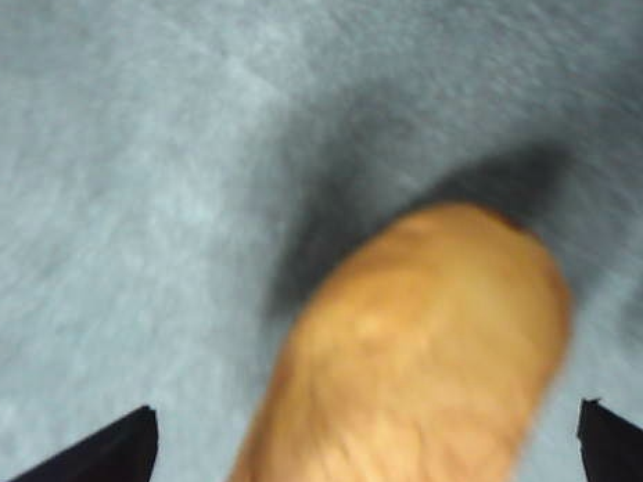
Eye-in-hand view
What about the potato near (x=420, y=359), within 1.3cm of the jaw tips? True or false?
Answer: false
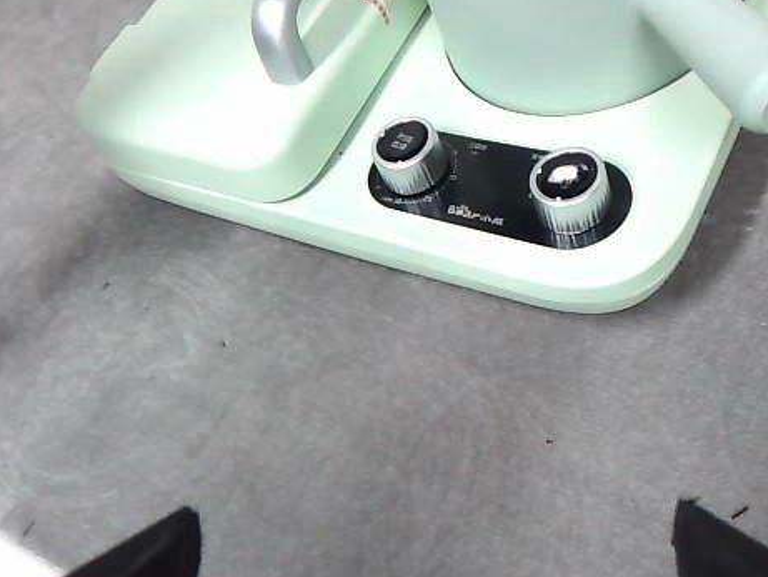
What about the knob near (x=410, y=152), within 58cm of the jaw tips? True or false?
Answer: true
